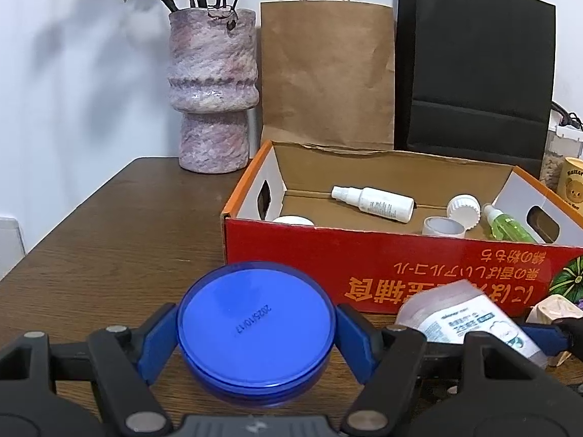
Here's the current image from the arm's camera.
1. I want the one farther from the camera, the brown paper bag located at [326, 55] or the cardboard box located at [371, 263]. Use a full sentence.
Measured from the camera, the farther of the brown paper bag located at [326, 55] and the cardboard box located at [371, 263] is the brown paper bag.
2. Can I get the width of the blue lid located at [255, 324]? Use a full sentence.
The real width of the blue lid located at [255, 324] is roughly 6.0cm.
